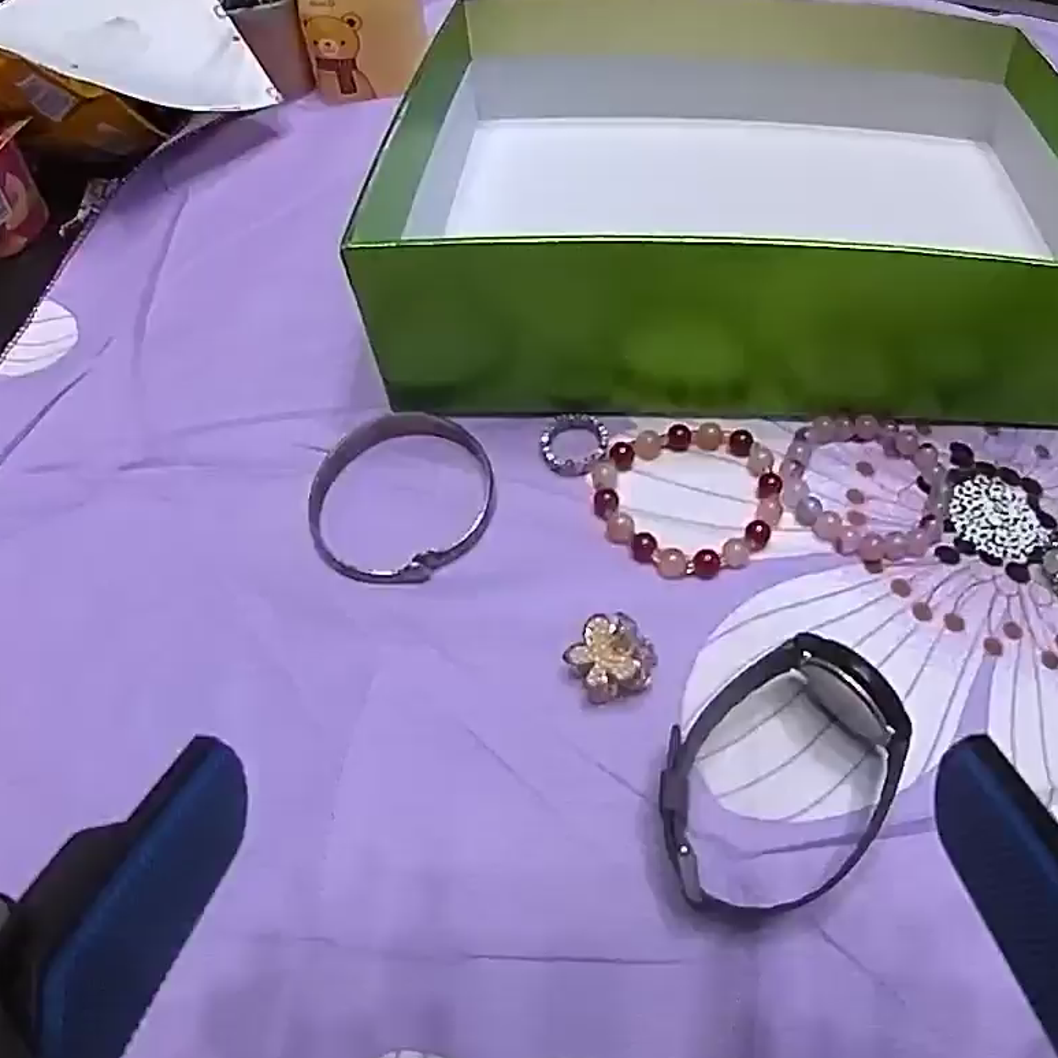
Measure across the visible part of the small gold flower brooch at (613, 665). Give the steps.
Actual size ≈ 2.4 cm
Endpoints: (584, 621), (634, 696)
Size in pixels = √((634 - 584)² + (696 - 621)²) = 90 px
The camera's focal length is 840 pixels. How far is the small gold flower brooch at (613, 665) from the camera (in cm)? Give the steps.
Depth = focal length · actual size / size in pixels = 840 · 2.4 / 90 = 22.4 cm
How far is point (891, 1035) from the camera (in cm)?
16.6
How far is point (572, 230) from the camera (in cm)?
34.2
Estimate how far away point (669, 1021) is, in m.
0.173
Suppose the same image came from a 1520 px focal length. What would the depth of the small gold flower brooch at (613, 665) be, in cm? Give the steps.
Depth = focal length · actual size / size in pixels = 1520 · 2.4 / 90 = 40.5 cm
